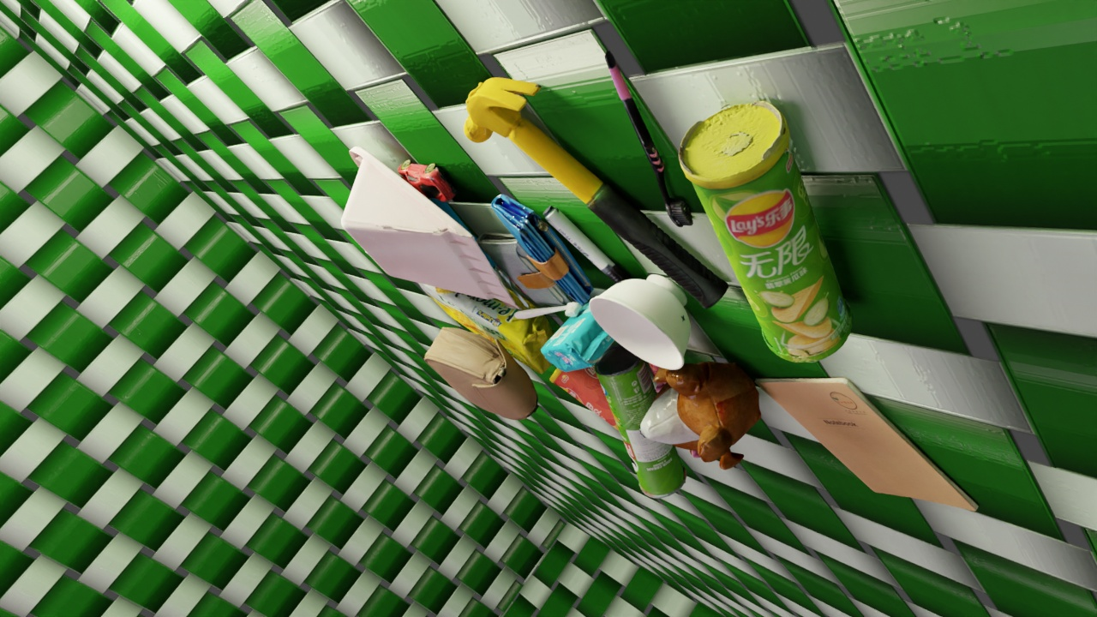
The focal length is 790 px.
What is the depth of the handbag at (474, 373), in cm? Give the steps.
Opposite edges: (434, 340), (536, 408)
Real size across the view ≈ 19.5 cm
Size in pixels = √((536 − 434)² + (408 − 340)²) = 123 px
Distance = focal length × real size / size in pixels = 790 × 19.5 / 123 = 125.2 cm
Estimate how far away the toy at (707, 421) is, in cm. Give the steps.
Opposite edges: (654, 377), (758, 421)
Real size across the view ≈ 13.6 cm
Size in pixels = √((758 − 654)² + (421 − 377)²) = 113 px
Distance = focal length × real size / size in pixels = 790 × 13.6 / 113 = 95.1 cm
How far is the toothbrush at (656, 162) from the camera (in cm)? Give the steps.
Opposite edges: (605, 57), (690, 225)
Real size across the view ≈ 15.1 cm
Size in pixels = √((690 − 605)² + (225 − 57)²) = 188 px
Distance = focal length × real size / size in pixels = 790 × 15.1 / 188 = 63.5 cm
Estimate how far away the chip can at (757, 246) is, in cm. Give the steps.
Opposite edges: (717, 111), (834, 352)
Real size across the view ≈ 19.6 cm
Size in pixels = √((834 − 717)² + (352 − 111)²) = 268 px
Distance = focal length × real size / size in pixels = 790 × 19.6 / 268 = 57.8 cm
